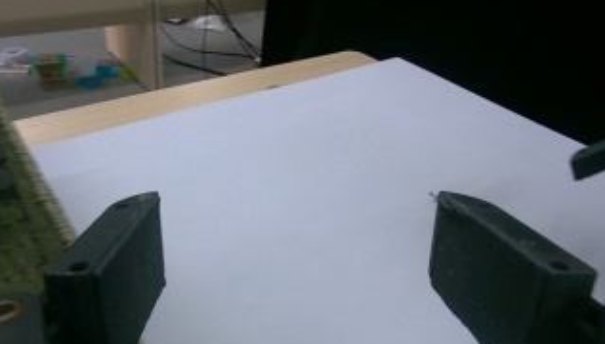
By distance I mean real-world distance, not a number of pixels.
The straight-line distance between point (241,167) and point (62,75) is 1895 mm.
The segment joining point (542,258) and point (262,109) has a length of 473 mm.
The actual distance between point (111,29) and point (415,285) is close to 2202 mm.
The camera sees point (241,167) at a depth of 426 mm.
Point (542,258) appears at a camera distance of 75 mm.
